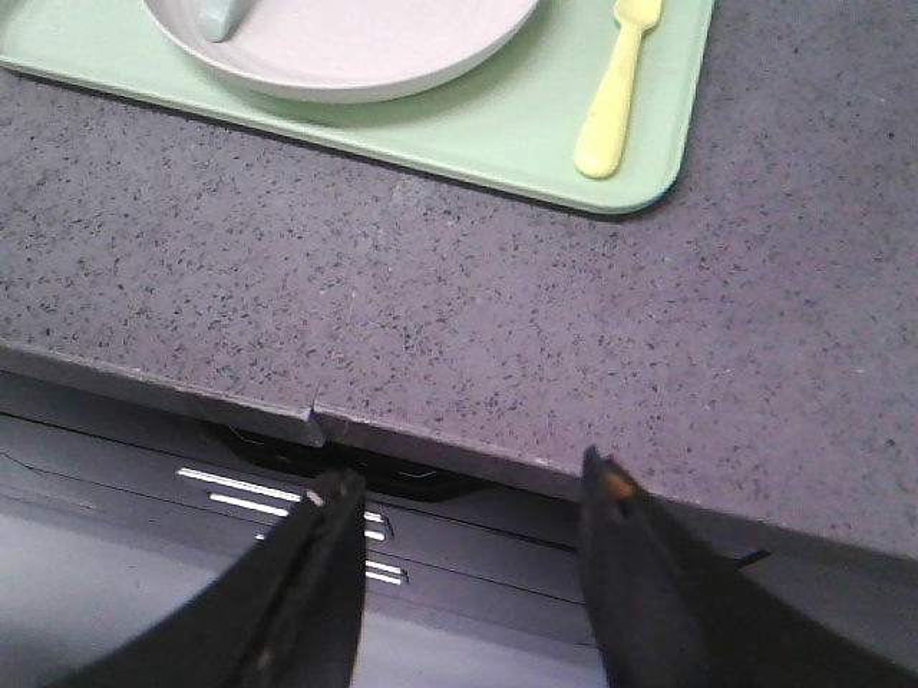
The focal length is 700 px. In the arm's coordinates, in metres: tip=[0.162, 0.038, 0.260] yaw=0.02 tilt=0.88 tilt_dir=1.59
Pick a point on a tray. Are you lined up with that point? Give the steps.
Tray: pixel (498, 128)
Spot straight below the gripper: (477, 635)
Gap right in the picture ≈ 0.018 m
Gap up in the picture ≈ 0.237 m
Picture right, in the arm's axes = (cos(yaw), sin(yaw)) = (cos(0.02), sin(0.02)) = (1.000, 0.020)
Picture up, in the arm's axes = (-sin(yaw), cos(yaw)) = (-0.020, 1.000)
Move = gap right × picture right + gap up × picture up = 0.018 × (1.000, 0.020) + 0.237 × (-0.020, 1.000) = (0.013, 0.237) m
Goal = tip + move = (0.162, 0.038) + (0.013, 0.237) = (0.175, 0.275) m
Length of the move = √(0.013² + 0.237²) = 0.237 m
Lined up (within 0.02 m)? 0.237 ≥ 0.02, so no
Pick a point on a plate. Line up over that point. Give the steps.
Plate: pixel (320, 50)
Spot straight below the gripper: (477, 635)
Gap right in the picture ≈ -0.076 m
Gap up in the picture ≈ 0.291 m
Picture right, in the arm's axes = (cos(yaw), sin(yaw)) = (cos(0.02), sin(0.02)) = (1.000, 0.020)
Picture up, in the arm's axes = (-sin(yaw), cos(yaw)) = (-0.020, 1.000)
Move = gap right × picture right + gap up × picture up = -0.076 × (1.000, 0.020) + 0.291 × (-0.020, 1.000) = (-0.082, 0.289) m
Goal = tip + move = (0.162, 0.038) + (-0.082, 0.289) = (0.080, 0.327) m
Length of the move = √((-0.082)² + 0.289²) = 0.300 m
Already lined up (within 0.02 m)? 0.300 ≥ 0.02, so no
